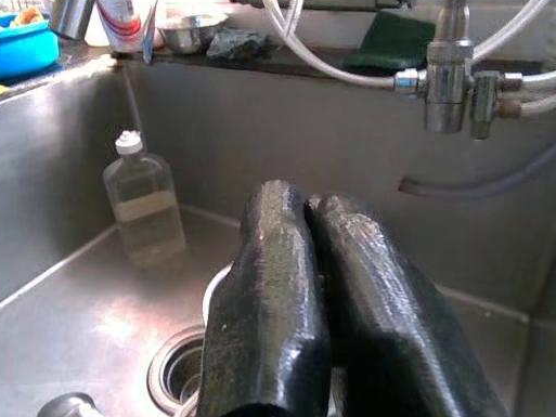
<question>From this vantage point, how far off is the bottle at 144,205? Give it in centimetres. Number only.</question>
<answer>50.5</answer>
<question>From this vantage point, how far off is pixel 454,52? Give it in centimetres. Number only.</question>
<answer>24.0</answer>
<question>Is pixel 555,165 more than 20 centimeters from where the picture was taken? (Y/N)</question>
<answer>Y</answer>
